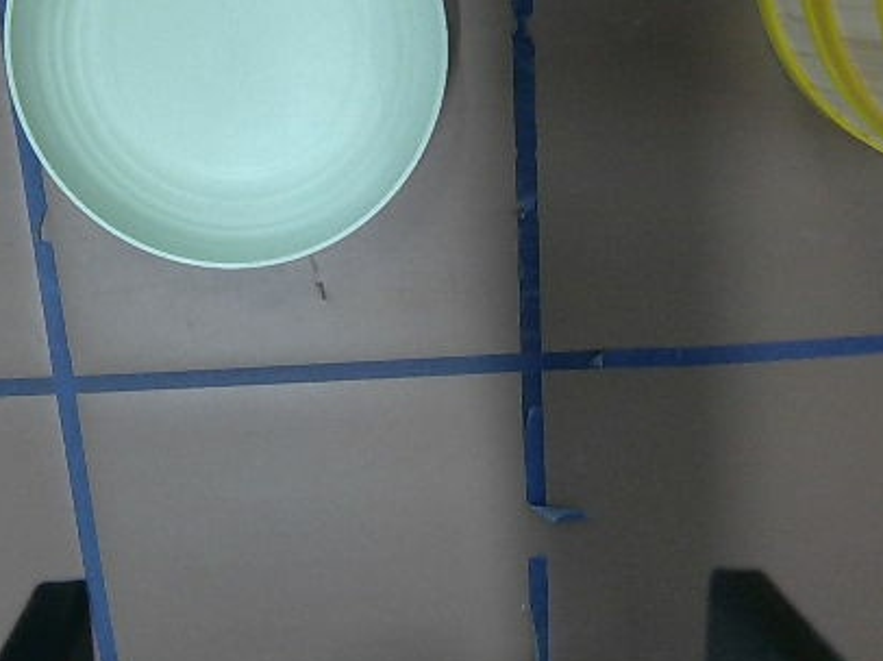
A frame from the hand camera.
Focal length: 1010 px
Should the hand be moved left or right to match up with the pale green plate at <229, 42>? left
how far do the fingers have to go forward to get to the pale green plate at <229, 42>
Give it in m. 0.329
